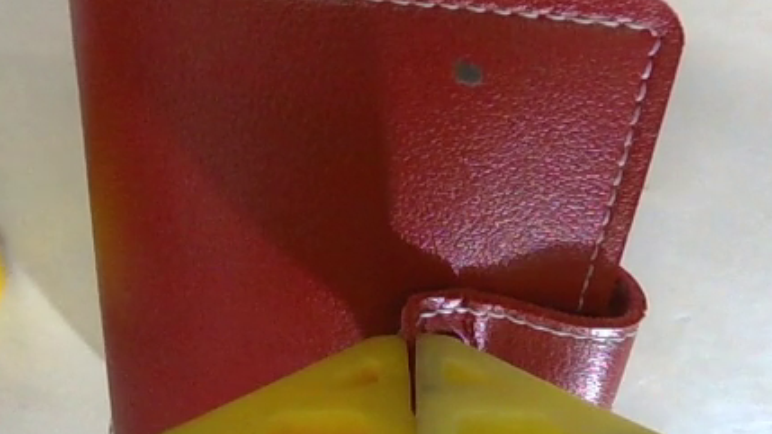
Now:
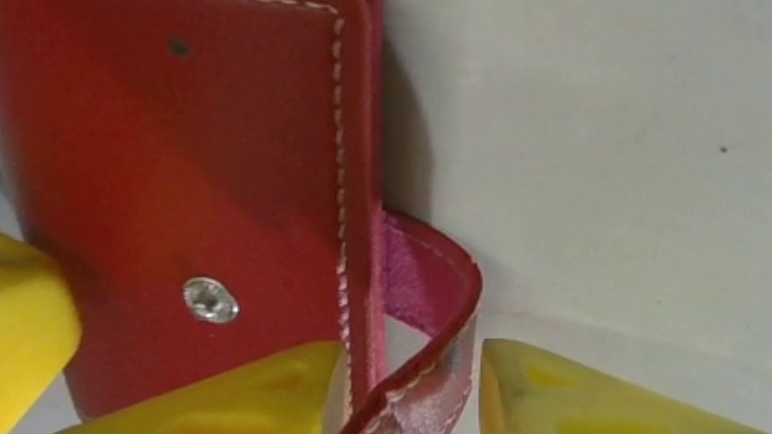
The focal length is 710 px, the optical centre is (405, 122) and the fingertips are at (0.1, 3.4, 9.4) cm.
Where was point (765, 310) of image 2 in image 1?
[664, 313]
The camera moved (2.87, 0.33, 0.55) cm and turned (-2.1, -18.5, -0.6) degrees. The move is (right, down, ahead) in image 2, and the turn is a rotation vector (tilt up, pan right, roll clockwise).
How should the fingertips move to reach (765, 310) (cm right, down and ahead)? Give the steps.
Same point in image 1: (664, 313)
Lens distortion: small
Corrected for the turn = (664, 313) rotated by (2.1, 18.5, 0.6) degrees = (963, 325)
Disparity in x = 963 − 765 = 198 px
Pixels from centre = 963 − 405 = 558 px
Depth = (focal length × move right − pixels from centre × move ahead) / disparity = (710 × 2.87 − 558 × 0.55) / 198 = (2037.7 − 306.9) / 198 = 1730.8 / 198 = 8.7 cm
Right of the camera = (x − centre x) × depth / focal length = (765 − 405) × 8.7 / 710 = 4.4 cm
Down from the camera = (y − centre y) × depth / focal length = (310 − 122) × 8.7 / 710 = 2.3 cm
Offset = (right, down, depth) − fingertips = (4.4, 2.3, 8.7) − (0.1, 3.4, 9.4) = (4.3, -1.1, -0.7) cm
Between the fingers? maybe
